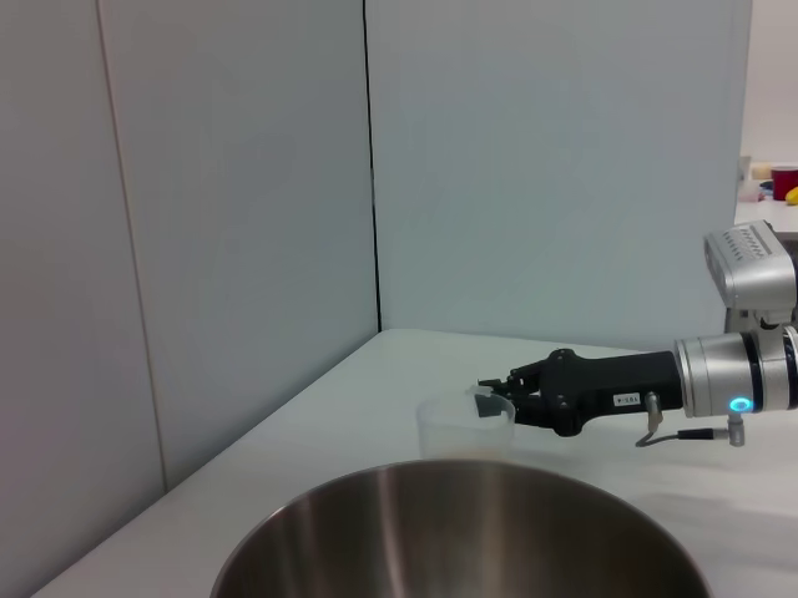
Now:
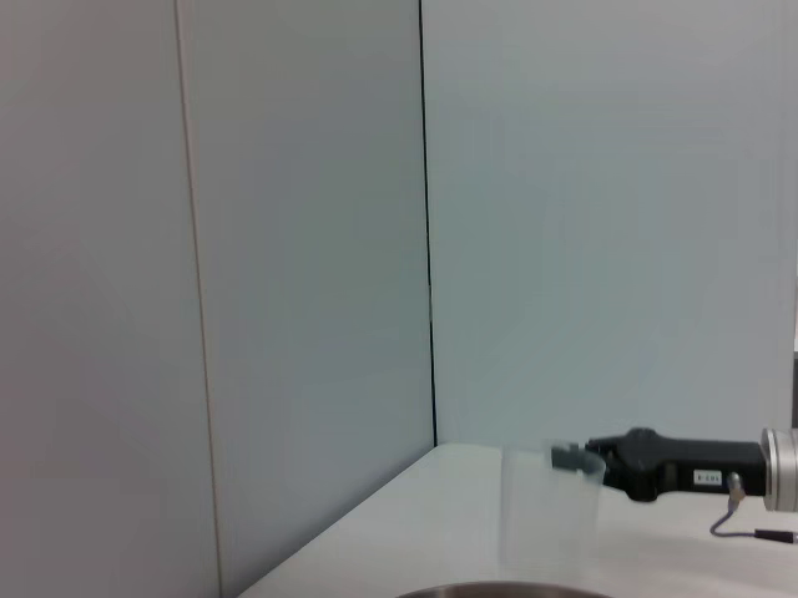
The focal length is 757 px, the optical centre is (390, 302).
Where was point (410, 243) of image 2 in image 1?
[347, 124]
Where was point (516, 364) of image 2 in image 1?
[457, 249]
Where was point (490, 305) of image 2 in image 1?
[431, 190]
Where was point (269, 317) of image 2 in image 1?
[198, 204]
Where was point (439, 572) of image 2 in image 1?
[381, 453]
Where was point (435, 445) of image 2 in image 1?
[379, 330]
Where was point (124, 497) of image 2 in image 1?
[52, 394]
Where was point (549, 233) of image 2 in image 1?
[490, 112]
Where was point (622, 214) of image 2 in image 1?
[565, 92]
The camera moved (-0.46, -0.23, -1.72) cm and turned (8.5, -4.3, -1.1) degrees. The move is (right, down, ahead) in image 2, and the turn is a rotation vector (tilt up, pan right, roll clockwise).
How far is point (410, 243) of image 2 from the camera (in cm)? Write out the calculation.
In image 1: (347, 124)
Lens distortion: small
With the camera's turn undone = (347, 124) rotated by (-8.5, 4.3, 1.1) degrees = (407, 239)
Disparity in y = 239 - 243 = -4 px, too small to triangulate
Depth ~ 86.9 cm
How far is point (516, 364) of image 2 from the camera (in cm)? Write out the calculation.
In image 1: (457, 249)
Lens distortion: small
With the camera's turn undone = (457, 249) rotated by (-8.5, 4.3, 1.1) degrees = (515, 363)
Disparity in x = 515 - 516 = -1 px, too small to triangulate
Depth ~ 89.5 cm
